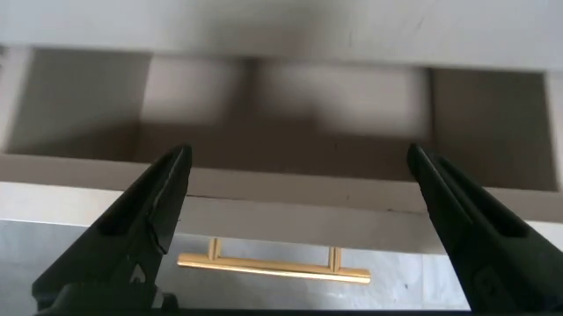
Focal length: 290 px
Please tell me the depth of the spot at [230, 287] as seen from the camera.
Looks like 622 millimetres.
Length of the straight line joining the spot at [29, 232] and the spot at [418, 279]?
I get 888 millimetres.
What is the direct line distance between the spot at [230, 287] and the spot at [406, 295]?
About 373 millimetres, straight-line.
